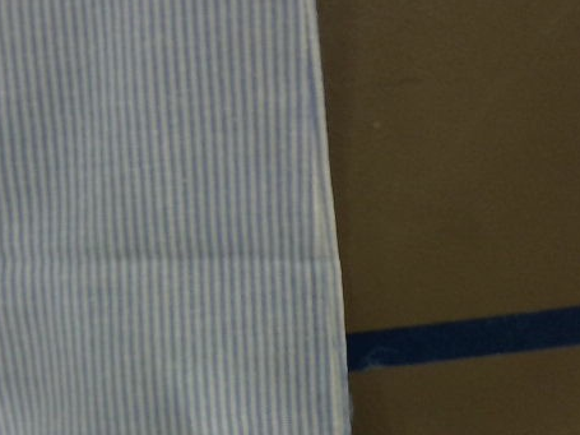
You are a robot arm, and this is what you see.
Question: please estimate depth for the spot at pixel (388, 157)
Reply in plain English.
Answer: Around 14.3 cm.

Question: Let me know the depth of the spot at pixel (80, 17). Reply in plain English.
Answer: Roughly 13.5 cm.

Question: The spot at pixel (290, 338) is how far from the camera? Reply in plain English.
Answer: Its depth is about 14.5 cm.

Question: how far is the spot at pixel (208, 40) from the spot at pixel (388, 157) in real life
Reply in plain English.
Answer: Around 5.1 cm.

